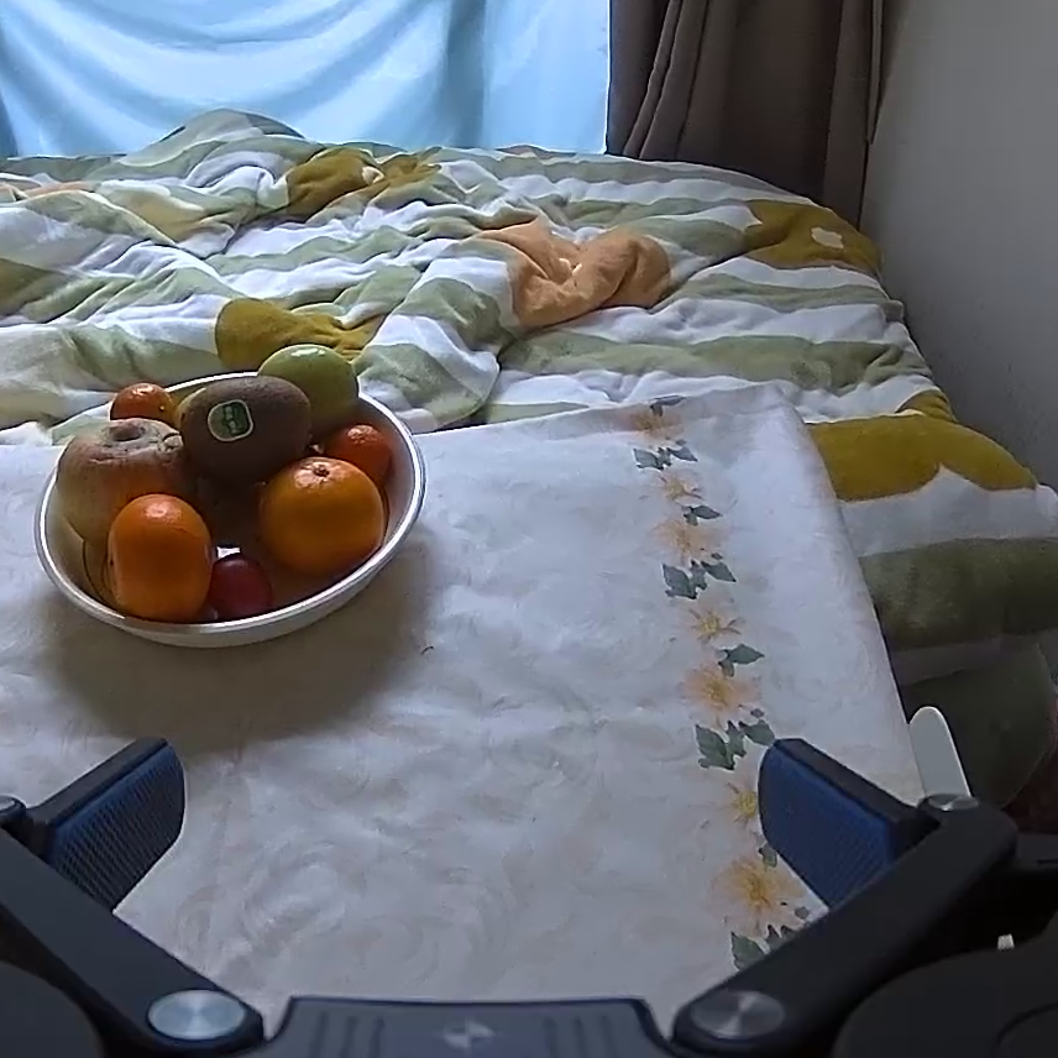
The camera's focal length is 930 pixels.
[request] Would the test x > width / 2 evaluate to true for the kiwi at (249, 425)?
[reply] no
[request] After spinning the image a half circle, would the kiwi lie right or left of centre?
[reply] right
